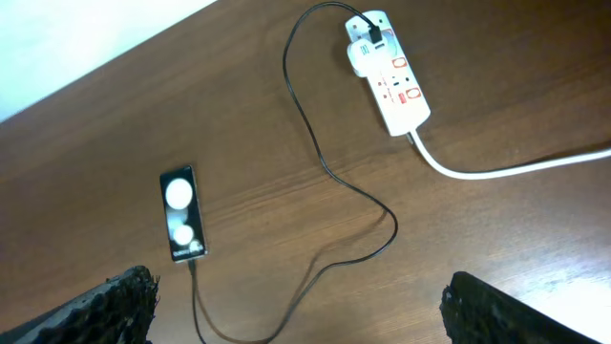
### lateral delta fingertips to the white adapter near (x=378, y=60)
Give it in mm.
right 110

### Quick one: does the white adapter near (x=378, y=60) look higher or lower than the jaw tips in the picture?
higher

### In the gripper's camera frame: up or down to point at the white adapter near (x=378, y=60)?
up

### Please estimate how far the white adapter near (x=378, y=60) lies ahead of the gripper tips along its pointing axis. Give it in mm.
417

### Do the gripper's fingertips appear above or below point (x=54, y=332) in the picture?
above

